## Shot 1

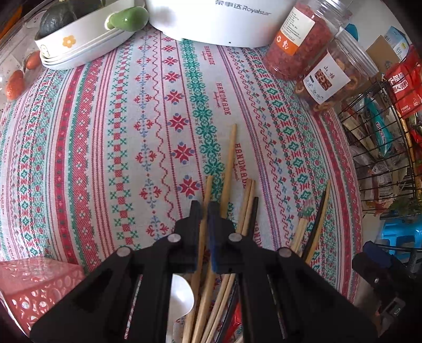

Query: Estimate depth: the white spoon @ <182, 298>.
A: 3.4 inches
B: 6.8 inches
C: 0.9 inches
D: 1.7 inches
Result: A
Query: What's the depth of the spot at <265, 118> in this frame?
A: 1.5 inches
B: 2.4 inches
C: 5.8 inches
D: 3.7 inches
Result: C
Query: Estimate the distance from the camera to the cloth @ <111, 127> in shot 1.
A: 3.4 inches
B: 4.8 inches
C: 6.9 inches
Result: B
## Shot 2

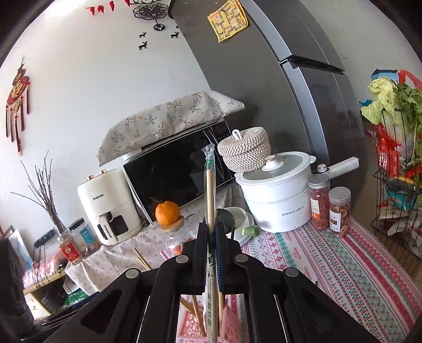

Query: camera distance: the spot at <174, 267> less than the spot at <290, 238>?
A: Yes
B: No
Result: A
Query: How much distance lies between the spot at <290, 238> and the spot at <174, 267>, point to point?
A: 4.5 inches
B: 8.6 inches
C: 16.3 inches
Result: C
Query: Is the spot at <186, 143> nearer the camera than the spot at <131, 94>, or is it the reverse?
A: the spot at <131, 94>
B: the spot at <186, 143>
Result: B
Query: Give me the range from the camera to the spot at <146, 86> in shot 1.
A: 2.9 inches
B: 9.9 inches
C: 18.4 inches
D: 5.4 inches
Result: D
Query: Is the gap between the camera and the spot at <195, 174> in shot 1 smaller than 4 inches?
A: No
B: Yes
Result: A
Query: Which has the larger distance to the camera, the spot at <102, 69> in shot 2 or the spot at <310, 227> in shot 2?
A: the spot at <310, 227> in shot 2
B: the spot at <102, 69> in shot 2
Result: B
